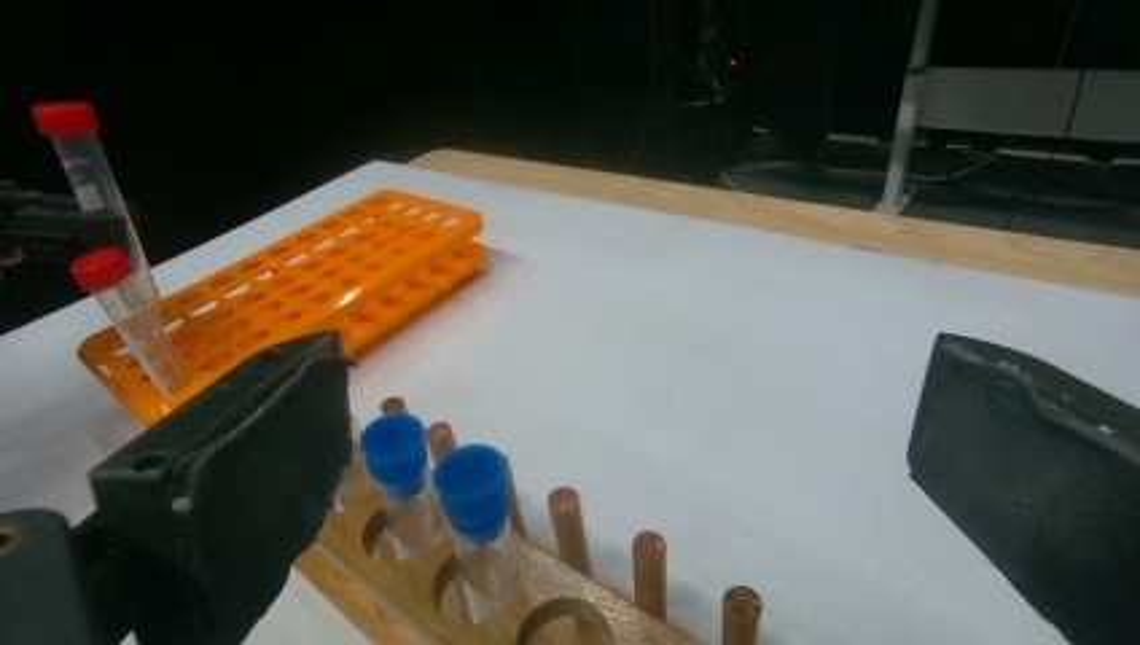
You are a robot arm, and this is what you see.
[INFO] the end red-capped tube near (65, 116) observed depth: 25.6 centimeters
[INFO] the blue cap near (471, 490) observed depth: 12.7 centimeters
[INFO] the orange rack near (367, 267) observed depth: 38.7 centimeters
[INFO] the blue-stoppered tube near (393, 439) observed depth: 14.8 centimeters
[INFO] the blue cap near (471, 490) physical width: 1.4 centimeters
